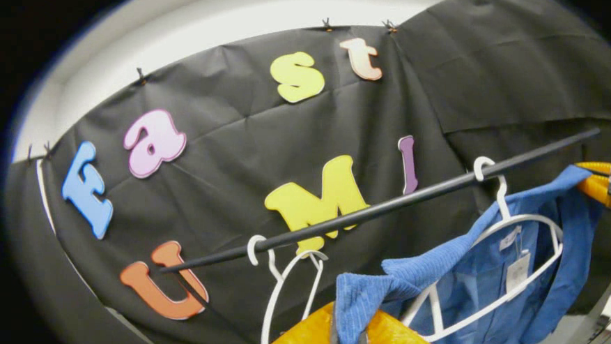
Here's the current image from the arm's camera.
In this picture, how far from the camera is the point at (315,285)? 67.0 centimeters
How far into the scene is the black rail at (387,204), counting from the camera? 24.1 centimeters
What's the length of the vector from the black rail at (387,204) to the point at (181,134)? 64.0 centimeters
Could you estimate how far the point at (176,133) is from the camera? 60.8 centimeters
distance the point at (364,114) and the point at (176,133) 64.8 centimeters
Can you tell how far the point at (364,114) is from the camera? 78.5 centimeters
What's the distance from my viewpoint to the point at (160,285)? 53.1 centimeters
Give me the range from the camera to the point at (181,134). 61.4 centimeters
